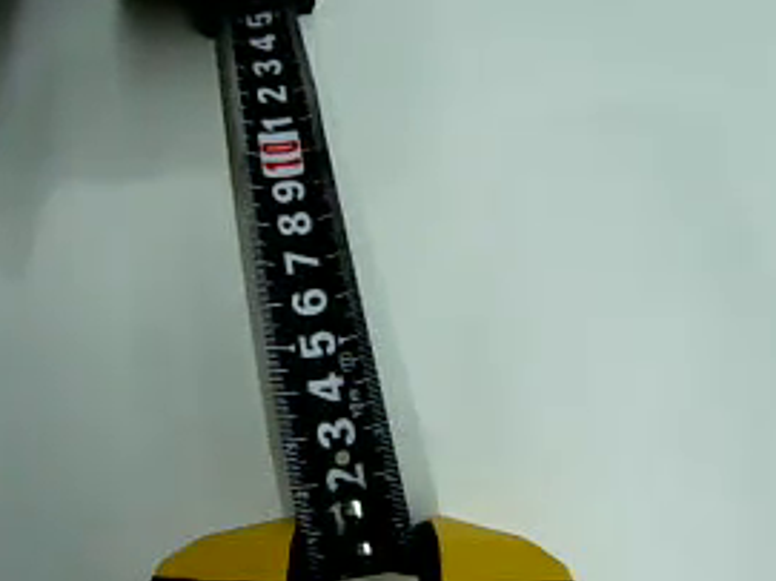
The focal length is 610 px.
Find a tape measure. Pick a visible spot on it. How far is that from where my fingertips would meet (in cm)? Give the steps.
Where the fingertips would meet: pixel (383, 494), depth ≈ 12.5 cm
Tape measure: pixel (316, 359), depth ≈ 12.1 cm
Ahead = object depth - fingertip depth = 12.1 - 12.5 = -0.4 cm
Right of the fingertips ≈ -1.4 cm
Down from the fingertips ≈ -3.3 cm
Distance = √(ahead² + right² + down²) = √((-0.4)² + (-1.4)² + (-3.3)²) = 3.6 cm
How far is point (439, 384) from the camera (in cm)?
13.9
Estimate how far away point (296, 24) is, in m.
0.171
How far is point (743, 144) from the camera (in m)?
0.158
